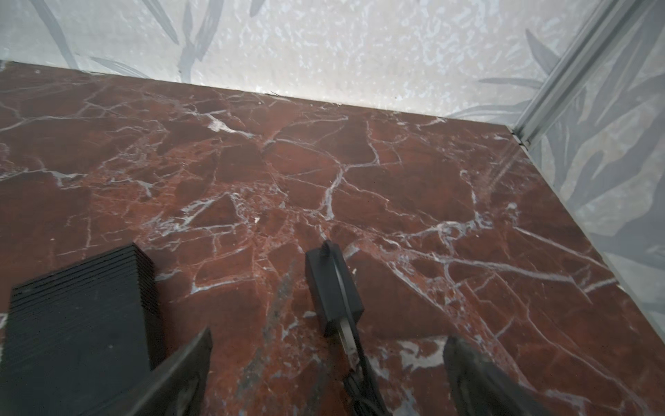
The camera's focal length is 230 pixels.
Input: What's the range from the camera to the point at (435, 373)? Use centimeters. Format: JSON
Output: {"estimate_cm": 15.9}
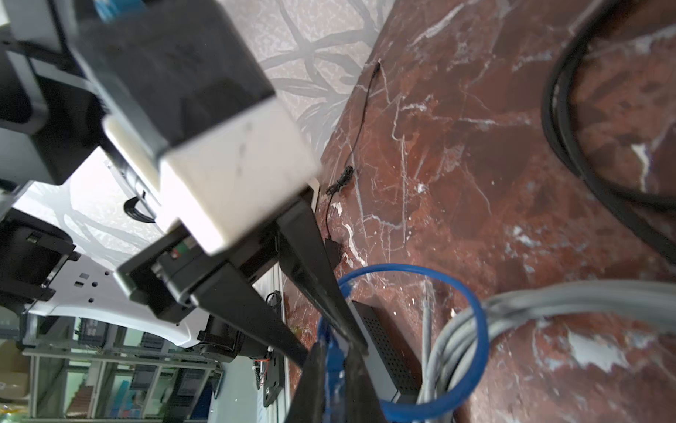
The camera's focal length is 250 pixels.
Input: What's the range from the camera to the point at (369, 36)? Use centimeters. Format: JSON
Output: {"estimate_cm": 58.0}
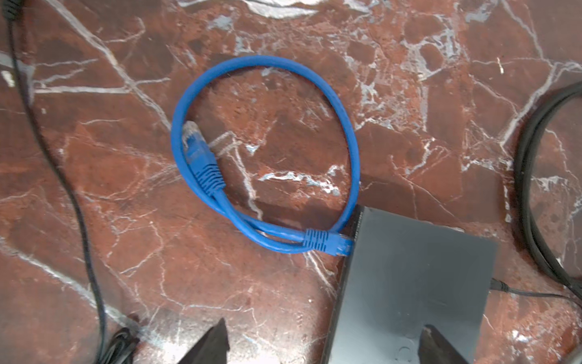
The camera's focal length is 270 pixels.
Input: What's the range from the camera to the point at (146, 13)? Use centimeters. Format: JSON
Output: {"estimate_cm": 18.0}
